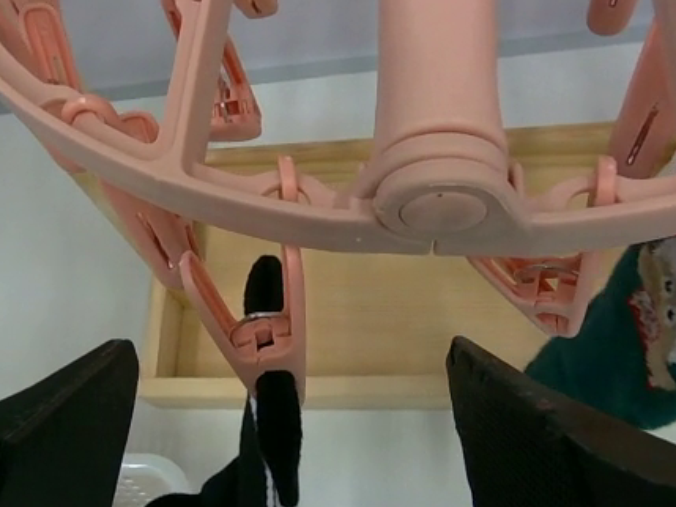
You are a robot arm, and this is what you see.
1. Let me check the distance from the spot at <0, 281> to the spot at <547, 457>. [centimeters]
63.2 cm.
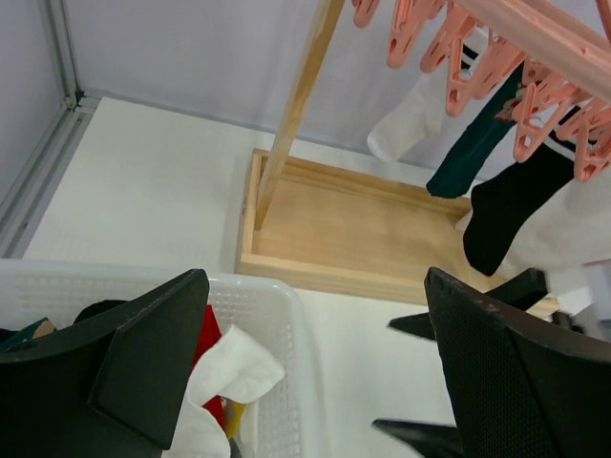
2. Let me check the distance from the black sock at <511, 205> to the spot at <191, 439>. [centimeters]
51.7 cm.
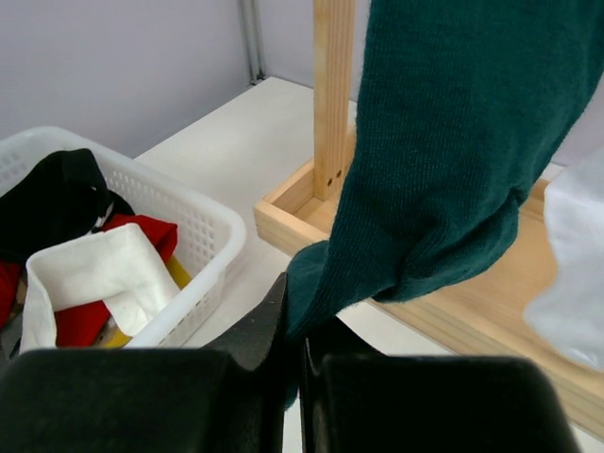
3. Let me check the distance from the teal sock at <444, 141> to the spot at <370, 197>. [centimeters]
2.0 cm.
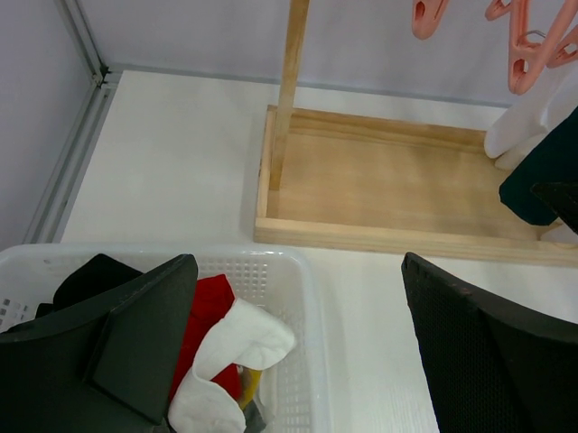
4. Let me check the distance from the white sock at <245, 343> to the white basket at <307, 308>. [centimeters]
7.5 cm.
